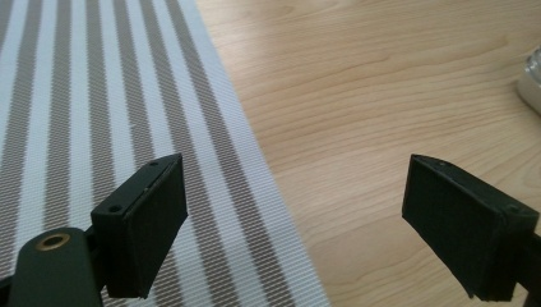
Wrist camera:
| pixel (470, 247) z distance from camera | 7 centimetres |
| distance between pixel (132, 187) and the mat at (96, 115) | 13 centimetres |
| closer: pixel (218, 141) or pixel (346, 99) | Pixel (218, 141) |
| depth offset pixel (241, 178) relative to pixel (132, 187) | 8 centimetres |
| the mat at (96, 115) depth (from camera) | 17 centimetres |
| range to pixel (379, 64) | 23 centimetres |
